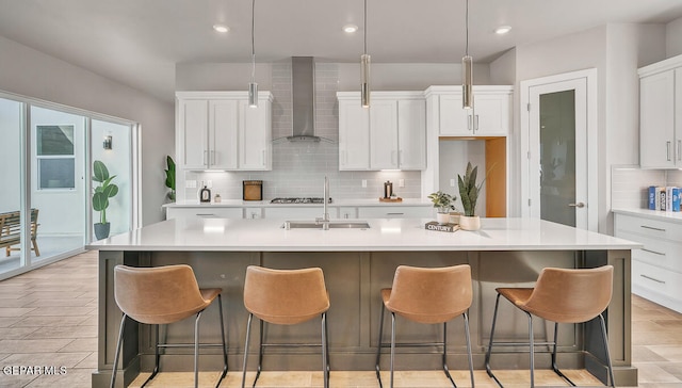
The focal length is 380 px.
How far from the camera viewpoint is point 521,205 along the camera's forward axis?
4668mm

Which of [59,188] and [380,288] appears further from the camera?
[59,188]

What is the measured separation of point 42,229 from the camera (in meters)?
5.28

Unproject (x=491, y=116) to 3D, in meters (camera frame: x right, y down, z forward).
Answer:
(1.89, -0.97, 4.75)

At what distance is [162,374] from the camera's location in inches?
97.4

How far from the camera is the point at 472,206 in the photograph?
8.66 feet

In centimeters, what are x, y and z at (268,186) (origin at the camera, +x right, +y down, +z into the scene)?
(-103, -11, 534)

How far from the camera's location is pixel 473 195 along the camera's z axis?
2.63 m

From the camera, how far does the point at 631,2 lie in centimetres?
360

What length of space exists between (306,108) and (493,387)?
3.86 m

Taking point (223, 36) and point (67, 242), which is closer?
point (223, 36)

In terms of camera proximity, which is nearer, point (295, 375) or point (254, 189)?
point (295, 375)

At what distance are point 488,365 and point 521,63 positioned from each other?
3724mm

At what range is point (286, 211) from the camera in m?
4.74

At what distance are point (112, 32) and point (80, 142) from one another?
2.45 m

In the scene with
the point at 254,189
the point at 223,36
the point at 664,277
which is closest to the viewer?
the point at 664,277

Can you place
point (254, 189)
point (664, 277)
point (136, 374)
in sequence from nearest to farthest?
1. point (136, 374)
2. point (664, 277)
3. point (254, 189)

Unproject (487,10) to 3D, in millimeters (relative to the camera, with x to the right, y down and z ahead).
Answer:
(1447, -1816, 3750)

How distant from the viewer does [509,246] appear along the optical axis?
83.2 inches

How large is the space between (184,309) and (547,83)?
4.51 m

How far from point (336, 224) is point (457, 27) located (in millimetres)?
2664

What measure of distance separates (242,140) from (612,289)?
4.19 m

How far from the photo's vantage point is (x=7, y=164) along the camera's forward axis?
4.67 meters
